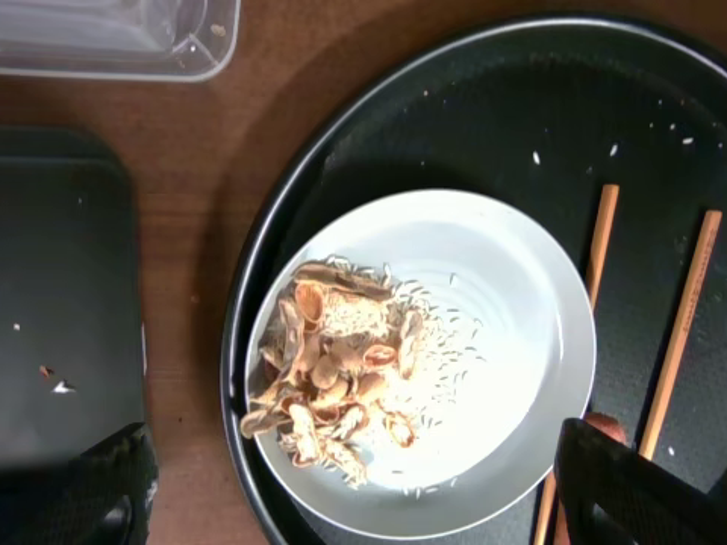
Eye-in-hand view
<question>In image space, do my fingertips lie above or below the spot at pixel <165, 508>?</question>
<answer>Above</answer>
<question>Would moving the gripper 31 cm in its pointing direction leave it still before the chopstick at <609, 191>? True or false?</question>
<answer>False</answer>
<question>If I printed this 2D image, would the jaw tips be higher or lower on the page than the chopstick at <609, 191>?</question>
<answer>Lower</answer>
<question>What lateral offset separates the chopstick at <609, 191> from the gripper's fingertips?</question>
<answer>138 mm right</answer>
